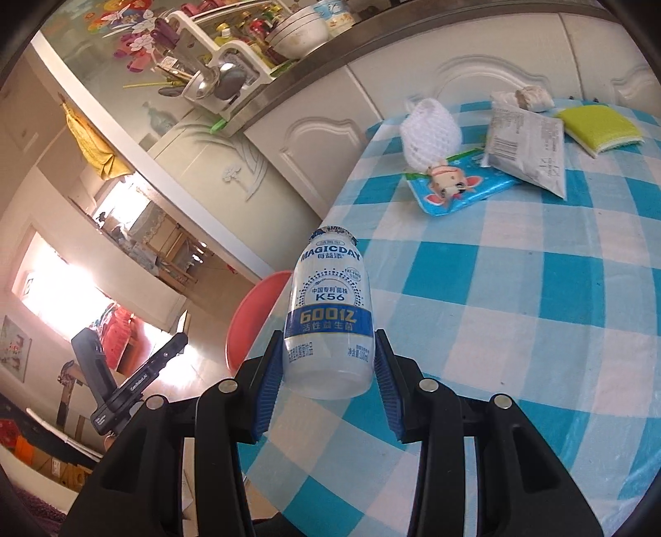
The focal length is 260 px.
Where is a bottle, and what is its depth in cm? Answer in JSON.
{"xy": [329, 332], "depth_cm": 9.7}
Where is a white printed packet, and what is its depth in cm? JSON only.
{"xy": [524, 142], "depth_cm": 17.4}
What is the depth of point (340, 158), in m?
0.598
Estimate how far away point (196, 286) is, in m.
2.377
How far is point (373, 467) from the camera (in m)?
0.134
